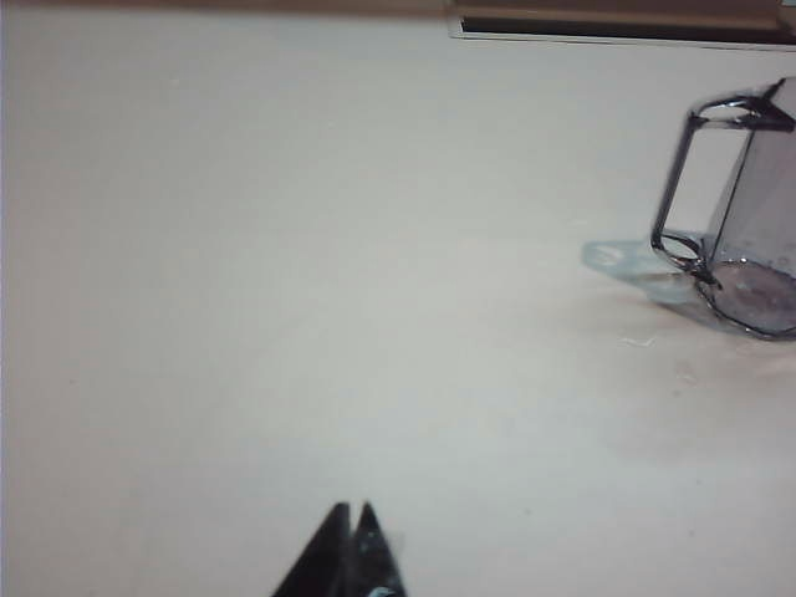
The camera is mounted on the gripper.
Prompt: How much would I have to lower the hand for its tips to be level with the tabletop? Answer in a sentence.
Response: The drop is 4.3 inches.

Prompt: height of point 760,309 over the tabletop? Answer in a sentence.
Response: Its height is 0.6 inches.

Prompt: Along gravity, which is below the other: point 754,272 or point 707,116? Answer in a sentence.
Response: Point 754,272 is lower.

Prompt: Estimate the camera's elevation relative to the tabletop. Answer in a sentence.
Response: The camera is at 7.9 inches.

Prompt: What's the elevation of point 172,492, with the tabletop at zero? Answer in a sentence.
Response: Its height is 0.0 inches.

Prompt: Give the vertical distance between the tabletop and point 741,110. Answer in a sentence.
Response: Its height is 3.8 inches.

